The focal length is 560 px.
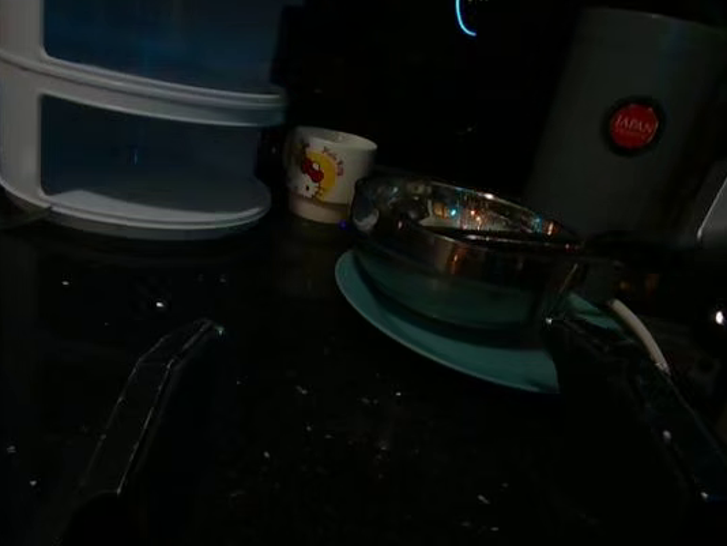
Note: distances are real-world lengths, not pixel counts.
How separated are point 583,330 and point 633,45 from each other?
432mm

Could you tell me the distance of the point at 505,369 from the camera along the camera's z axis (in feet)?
1.152

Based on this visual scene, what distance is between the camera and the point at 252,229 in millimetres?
493

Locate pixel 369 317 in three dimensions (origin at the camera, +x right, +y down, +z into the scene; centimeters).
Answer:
(0.4, 2.7, 34.6)

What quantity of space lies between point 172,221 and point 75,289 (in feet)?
0.354

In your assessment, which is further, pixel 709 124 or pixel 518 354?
pixel 709 124

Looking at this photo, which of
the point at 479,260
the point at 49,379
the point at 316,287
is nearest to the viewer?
the point at 49,379

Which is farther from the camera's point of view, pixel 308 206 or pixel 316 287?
pixel 308 206

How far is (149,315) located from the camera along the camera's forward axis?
0.326m

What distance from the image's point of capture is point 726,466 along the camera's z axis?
0.228 ft

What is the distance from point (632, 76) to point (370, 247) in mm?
270

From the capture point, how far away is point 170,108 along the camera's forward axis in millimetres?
384

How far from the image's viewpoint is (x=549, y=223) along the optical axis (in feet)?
1.455

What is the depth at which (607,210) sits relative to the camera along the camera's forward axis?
0.484m

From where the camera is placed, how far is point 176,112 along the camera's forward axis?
38.7 centimetres

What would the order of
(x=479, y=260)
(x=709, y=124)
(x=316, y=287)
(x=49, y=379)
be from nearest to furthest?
(x=49, y=379)
(x=479, y=260)
(x=316, y=287)
(x=709, y=124)

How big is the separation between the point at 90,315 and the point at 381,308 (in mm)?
184

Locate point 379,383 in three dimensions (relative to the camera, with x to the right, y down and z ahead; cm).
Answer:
(0.9, 6.1, 31.4)

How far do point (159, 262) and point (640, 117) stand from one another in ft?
1.305

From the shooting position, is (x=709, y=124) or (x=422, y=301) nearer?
(x=422, y=301)

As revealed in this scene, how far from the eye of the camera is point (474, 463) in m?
0.267

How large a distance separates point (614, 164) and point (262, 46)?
0.337 m

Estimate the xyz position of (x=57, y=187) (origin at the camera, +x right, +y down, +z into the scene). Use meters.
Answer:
(-0.232, -0.065, 0.412)
